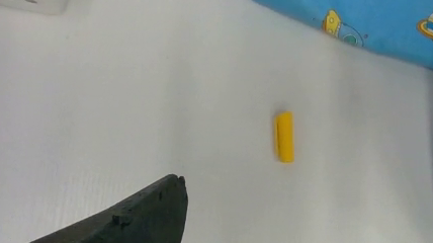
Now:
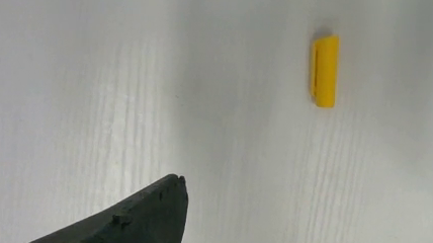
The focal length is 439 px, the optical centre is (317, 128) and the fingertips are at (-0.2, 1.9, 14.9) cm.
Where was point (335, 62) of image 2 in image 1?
[291, 130]
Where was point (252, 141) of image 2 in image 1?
[233, 191]
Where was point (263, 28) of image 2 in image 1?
[237, 111]
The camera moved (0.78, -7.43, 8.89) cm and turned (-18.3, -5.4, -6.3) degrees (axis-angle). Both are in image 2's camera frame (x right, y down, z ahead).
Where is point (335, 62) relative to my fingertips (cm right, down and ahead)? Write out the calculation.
Match in image 1: (291, 130)
Lens distortion: small
Corrected for the turn = (291, 130) rotated by (18.3, 5.4, 6.3) degrees = (340, -15)
Shift in y = -15 - 62 = -77 px
Pixels from centre = -15 - 128 = -143 px
Depth = (focal length * move down - pixels from centre * move ahead) / shift = (439 * (-7.43) - (-143) * 8.89) / (-77) = (-3261.77 - (-1271.27)) / (-77) = -1990.5 / (-77) = 25.9 cm
Right of the camera = (x - centre x) * depth / focal length = (335 - 317) * 25.9 / 439 = 1.1 cm
Down from the camera = (y - centre y) * depth / focal length = (62 - 128) * 25.9 / 439 = -3.9 cm
Offset = (right, down, depth) - fingertips = (1.1, -3.9, 25.9) - (-0.2, 1.9, 14.9) = (1.3, -5.8, 11.0) cm
Is that point where the fingertips would close? no
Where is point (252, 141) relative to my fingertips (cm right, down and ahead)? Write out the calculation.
Match in image 1: (233, 191)
Lens distortion: small
Corrected for the turn = (233, 191) rotated by (18.3, 5.4, 6.3) degrees = (276, 42)
Shift in y = 42 - 141 = -99 px
Pixels from centre = 42 - 128 = -86 px
Depth = (focal length * move down - pixels from centre * move ahead) / shift = (439 * (-7.43) - (-86) * 8.89) / (-99) = (-3261.77 - (-764.54)) / (-99) = -2497.23 / (-99) = 25.2 cm
Right of the camera = (x - centre x) * depth / focal length = (252 - 317) * 25.2 / 439 = -3.7 cm
Down from the camera = (y - centre y) * depth / focal length = (141 - 128) * 25.2 / 439 = 0.7 cm
Offset = (right, down, depth) - fingertips = (-3.7, 0.7, 25.2) - (-0.2, 1.9, 14.9) = (-3.5, -1.2, 10.3) cm
Is that point where the fingertips would close? no
